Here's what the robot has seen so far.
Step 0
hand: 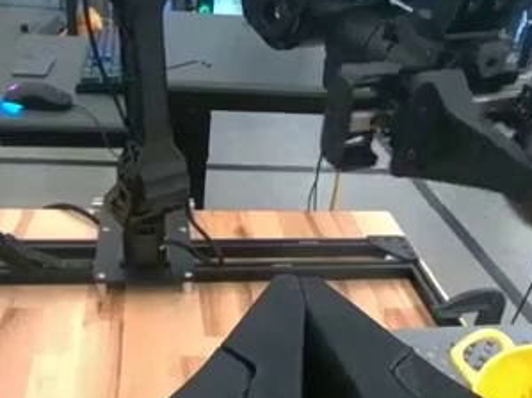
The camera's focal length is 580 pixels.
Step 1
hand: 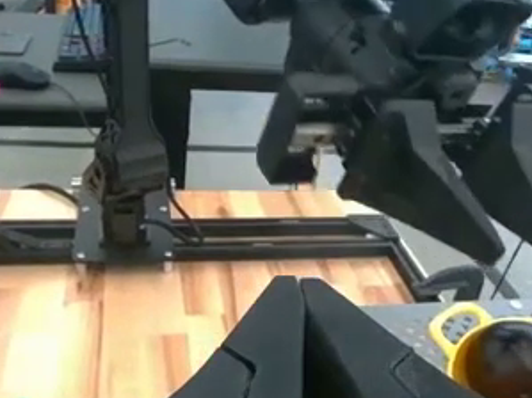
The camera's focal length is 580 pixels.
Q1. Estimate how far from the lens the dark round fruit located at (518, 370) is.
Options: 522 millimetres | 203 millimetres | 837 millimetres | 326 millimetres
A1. 326 millimetres

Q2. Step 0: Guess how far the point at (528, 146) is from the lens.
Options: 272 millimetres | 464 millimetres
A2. 272 millimetres

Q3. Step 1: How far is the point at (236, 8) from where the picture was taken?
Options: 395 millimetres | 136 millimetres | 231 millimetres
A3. 395 millimetres

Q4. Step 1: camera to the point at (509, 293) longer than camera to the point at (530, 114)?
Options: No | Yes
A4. Yes

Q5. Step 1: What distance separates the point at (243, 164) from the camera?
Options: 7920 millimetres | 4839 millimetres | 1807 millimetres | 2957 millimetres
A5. 2957 millimetres

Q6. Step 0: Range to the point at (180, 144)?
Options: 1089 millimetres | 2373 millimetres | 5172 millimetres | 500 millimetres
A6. 1089 millimetres

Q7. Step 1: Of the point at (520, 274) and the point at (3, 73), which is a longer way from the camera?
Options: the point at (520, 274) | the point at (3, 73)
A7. the point at (520, 274)

